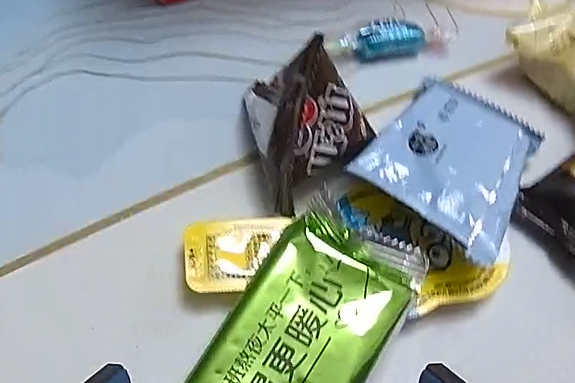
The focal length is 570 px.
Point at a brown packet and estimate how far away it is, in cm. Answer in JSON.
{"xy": [309, 125], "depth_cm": 19.3}
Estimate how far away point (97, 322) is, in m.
0.19
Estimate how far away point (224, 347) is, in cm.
16.4
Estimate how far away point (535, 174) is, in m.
0.24
